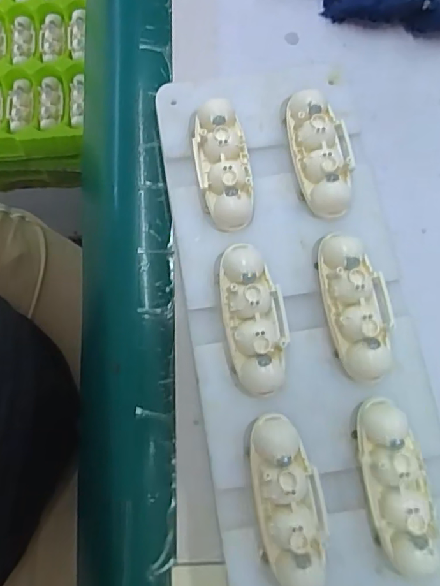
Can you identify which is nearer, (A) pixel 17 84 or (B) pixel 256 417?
(B) pixel 256 417

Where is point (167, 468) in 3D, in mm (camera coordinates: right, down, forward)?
(-25, 77, 246)

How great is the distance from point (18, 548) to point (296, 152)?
32.9cm

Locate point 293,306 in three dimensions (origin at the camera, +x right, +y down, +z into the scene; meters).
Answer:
(0.033, 0.005, 0.242)

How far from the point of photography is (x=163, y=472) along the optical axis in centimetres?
24.6

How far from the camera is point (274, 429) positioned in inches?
8.88

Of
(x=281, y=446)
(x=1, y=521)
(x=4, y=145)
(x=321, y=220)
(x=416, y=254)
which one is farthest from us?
(x=4, y=145)

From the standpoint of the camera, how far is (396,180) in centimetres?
27.1

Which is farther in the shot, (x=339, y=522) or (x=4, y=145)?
(x=4, y=145)

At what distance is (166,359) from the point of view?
25.1 centimetres

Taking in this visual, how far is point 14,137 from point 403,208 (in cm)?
36.1

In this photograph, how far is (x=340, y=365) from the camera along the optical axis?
240mm

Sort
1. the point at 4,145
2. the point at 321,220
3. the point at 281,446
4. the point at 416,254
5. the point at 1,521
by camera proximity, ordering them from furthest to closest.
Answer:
the point at 4,145, the point at 1,521, the point at 416,254, the point at 321,220, the point at 281,446

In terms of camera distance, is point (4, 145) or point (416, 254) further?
point (4, 145)

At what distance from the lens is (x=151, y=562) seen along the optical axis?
24.2 cm

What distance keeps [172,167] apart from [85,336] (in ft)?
0.439

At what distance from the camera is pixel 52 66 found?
468mm

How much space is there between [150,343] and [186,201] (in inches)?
2.79

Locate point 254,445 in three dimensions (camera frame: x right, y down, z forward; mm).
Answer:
(13, 61, 227)

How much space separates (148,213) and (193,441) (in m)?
0.110

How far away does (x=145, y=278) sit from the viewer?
0.256 m

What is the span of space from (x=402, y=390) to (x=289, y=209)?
3.63 inches

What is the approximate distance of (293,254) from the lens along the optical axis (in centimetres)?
24.1
